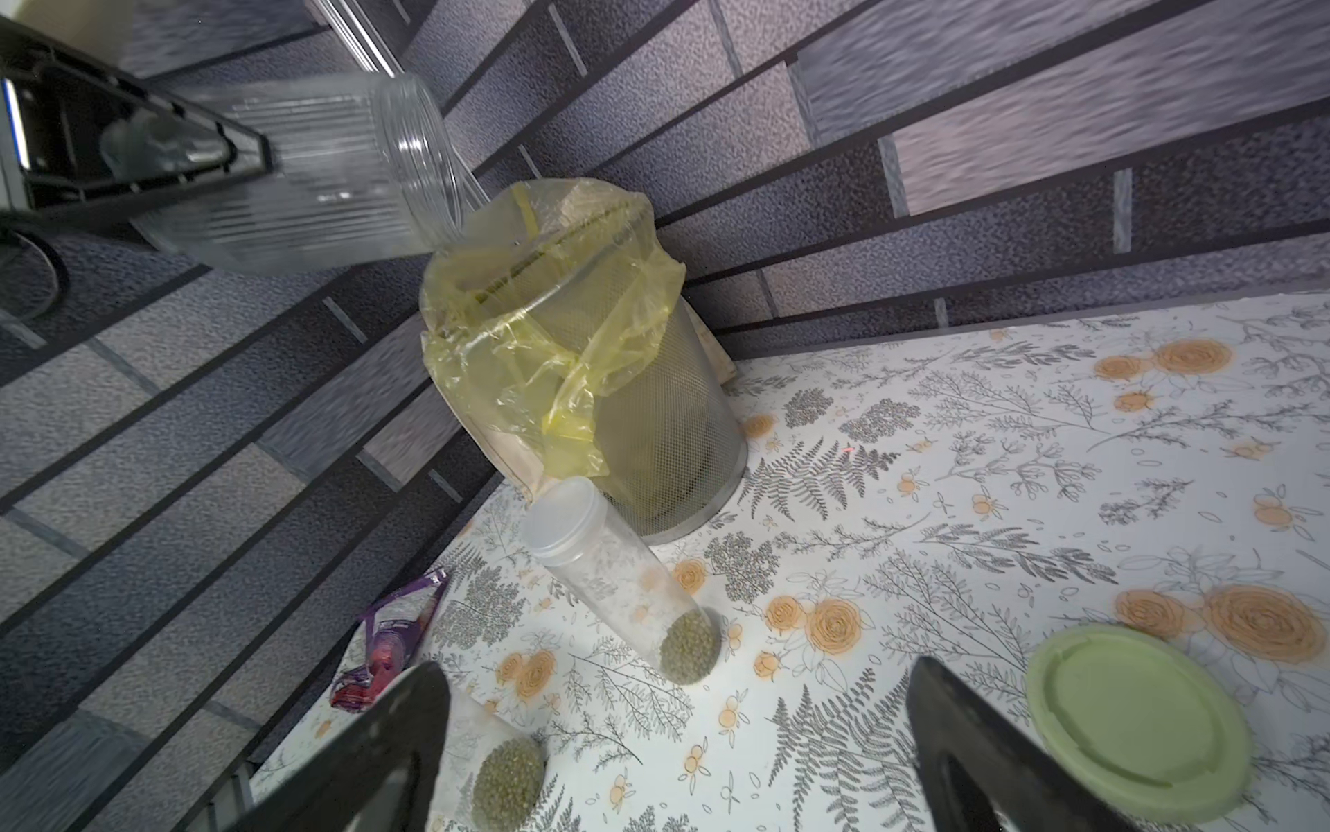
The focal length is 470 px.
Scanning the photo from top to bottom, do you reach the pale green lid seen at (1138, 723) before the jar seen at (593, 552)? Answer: no
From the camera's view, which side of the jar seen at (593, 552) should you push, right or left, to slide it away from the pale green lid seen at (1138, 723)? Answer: right
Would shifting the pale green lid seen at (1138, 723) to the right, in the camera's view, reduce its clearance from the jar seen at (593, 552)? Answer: no
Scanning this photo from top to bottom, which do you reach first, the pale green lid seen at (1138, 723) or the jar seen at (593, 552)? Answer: the jar
